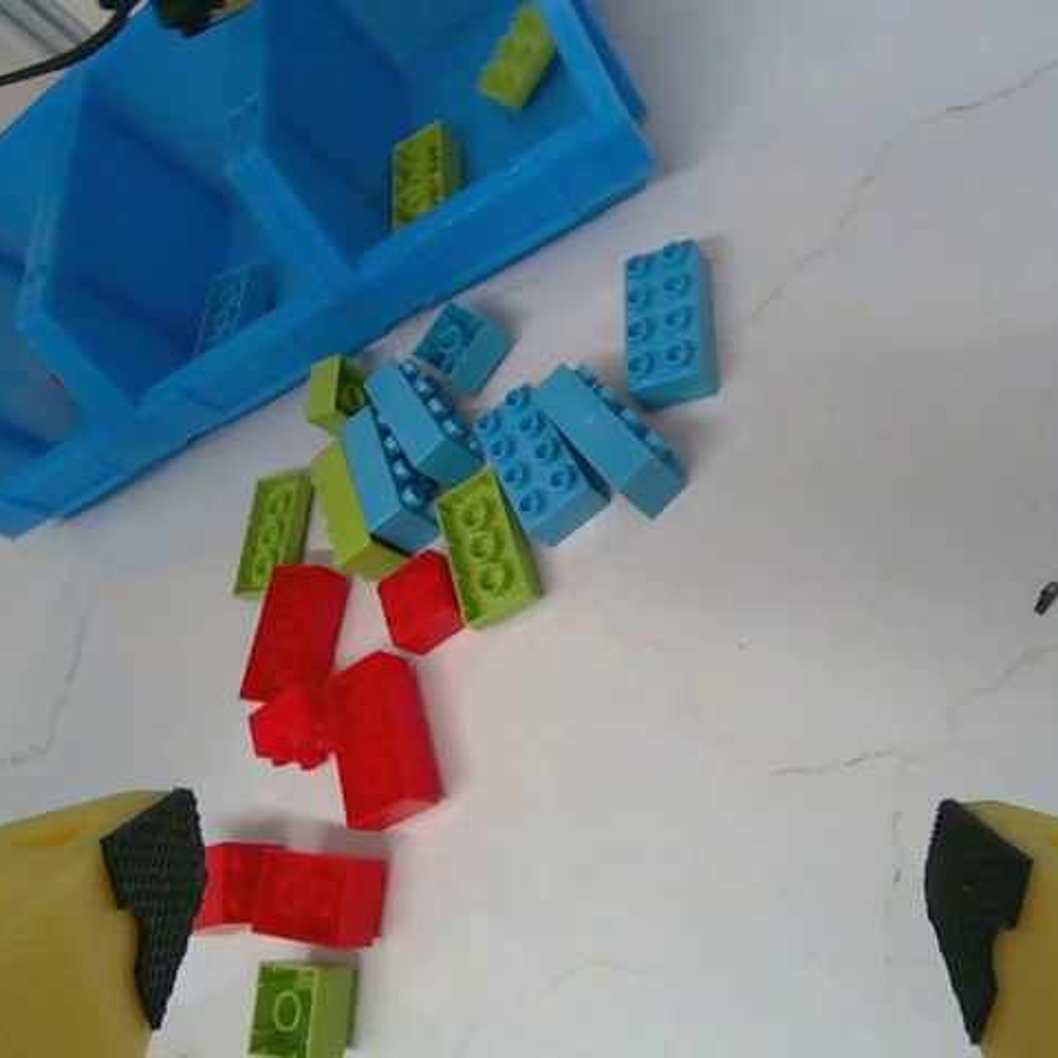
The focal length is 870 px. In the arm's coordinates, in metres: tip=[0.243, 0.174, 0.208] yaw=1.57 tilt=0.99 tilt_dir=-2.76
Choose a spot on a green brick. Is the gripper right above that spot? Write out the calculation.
Green brick: at (492, 563)
Going straight down, the gripper lands at: (902, 885)
Offset right in the image ≈ -0.138 m
Offset up in the image ≈ 0.124 m
Image right, in the arm's axes = (cos(yaw), sin(yaw)) = (cos(1.57), sin(1.57)) = (0.001, 1.000)
Image up, in the arm's axes = (-sin(yaw), cos(yaw)) = (-1.000, 0.001)
Move = offset right × image right + offset up × image up = -0.138 × (0.001, 1.000) + 0.124 × (-1.000, 0.001) = (-0.124, -0.138) m
New position = tip + move = (0.243, 0.174) + (-0.124, -0.138) = (0.119, 0.036) m
Distance to move = √((-0.124)² + (-0.138)²) = 0.186 m
Lined up (within 0.02 m)? 0.186 ≥ 0.02, so no
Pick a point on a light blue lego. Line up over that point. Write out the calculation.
Light blue lego: at (609, 435)
Going straight down, the gripper lands at: (902, 885)
Offset right in the image ≈ -0.074 m
Offset up in the image ≈ 0.155 m
Image right, in the arm's axes = (cos(yaw), sin(yaw)) = (cos(1.57), sin(1.57)) = (0.001, 1.000)
Image up, in the arm's axes = (-sin(yaw), cos(yaw)) = (-1.000, 0.001)
Move = offset right × image right + offset up × image up = -0.074 × (0.001, 1.000) + 0.155 × (-1.000, 0.001) = (-0.155, -0.074) m
New position = tip + move = (0.243, 0.174) + (-0.155, -0.074) = (0.088, 0.100) m
Distance to move = √((-0.155)² + (-0.074)²) = 0.172 m
Lined up already (within 0.02 m)? 0.172 ≥ 0.02, so no
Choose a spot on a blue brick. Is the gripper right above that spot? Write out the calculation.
Blue brick: at (554, 494)
Going straight down, the gripper lands at: (902, 885)
Offset right in the image ≈ -0.105 m
Offset up in the image ≈ 0.143 m
Image right, in the arm's axes = (cos(yaw), sin(yaw)) = (cos(1.57), sin(1.57)) = (0.001, 1.000)
Image up, in the arm's axes = (-sin(yaw), cos(yaw)) = (-1.000, 0.001)
Move = offset right × image right + offset up × image up = -0.105 × (0.001, 1.000) + 0.143 × (-1.000, 0.001) = (-0.143, -0.105) m
New position = tip + move = (0.243, 0.174) + (-0.143, -0.105) = (0.100, 0.069) m
Distance to move = √((-0.143)² + (-0.105)²) = 0.177 m
Lined up (within 0.02 m)? 0.177 ≥ 0.02, so no
